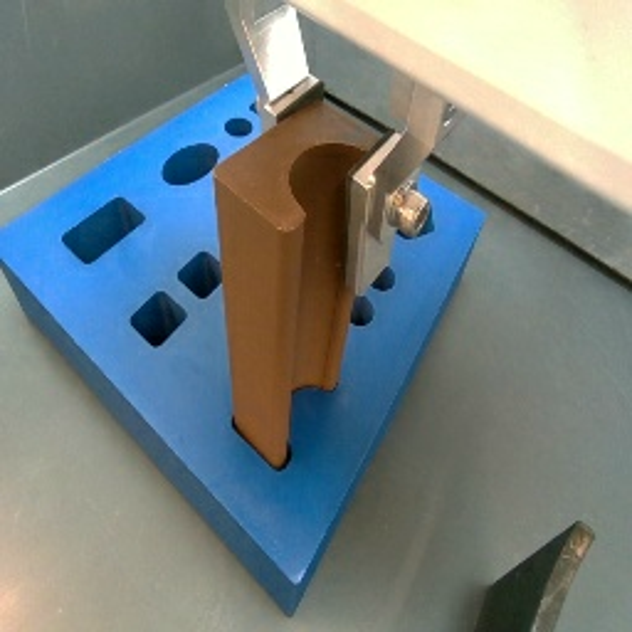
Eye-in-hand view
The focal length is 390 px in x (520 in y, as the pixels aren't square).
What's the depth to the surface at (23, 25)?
298mm.

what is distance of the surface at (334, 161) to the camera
128mm.

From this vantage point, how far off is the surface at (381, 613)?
195mm.

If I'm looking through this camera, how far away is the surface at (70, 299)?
211mm.

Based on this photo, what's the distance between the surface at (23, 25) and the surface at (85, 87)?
51mm.

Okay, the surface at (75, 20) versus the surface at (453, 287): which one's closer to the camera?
The surface at (453, 287).

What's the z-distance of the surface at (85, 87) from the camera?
342mm.

